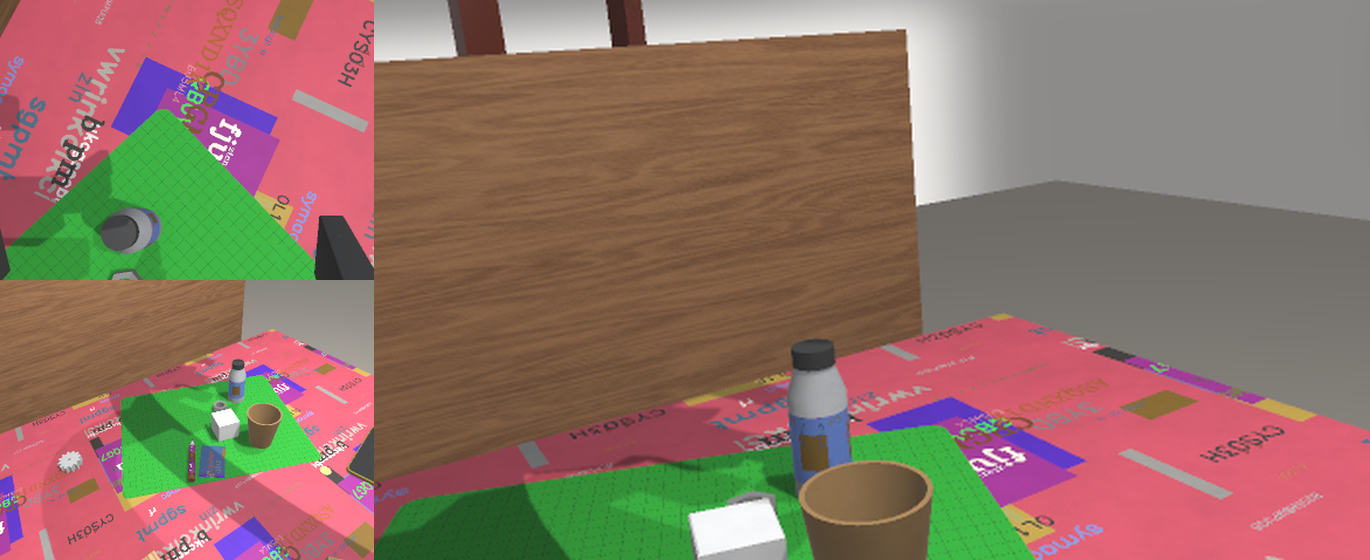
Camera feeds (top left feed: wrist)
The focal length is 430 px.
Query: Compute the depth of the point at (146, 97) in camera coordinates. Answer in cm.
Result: ~49.7 centimetres
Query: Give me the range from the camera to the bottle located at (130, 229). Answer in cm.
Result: ~36.3 centimetres
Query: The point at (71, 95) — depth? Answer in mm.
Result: ~504 millimetres
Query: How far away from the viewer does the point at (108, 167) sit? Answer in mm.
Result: ~487 millimetres
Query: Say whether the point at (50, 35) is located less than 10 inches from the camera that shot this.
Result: No
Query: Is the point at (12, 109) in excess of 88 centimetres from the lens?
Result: No
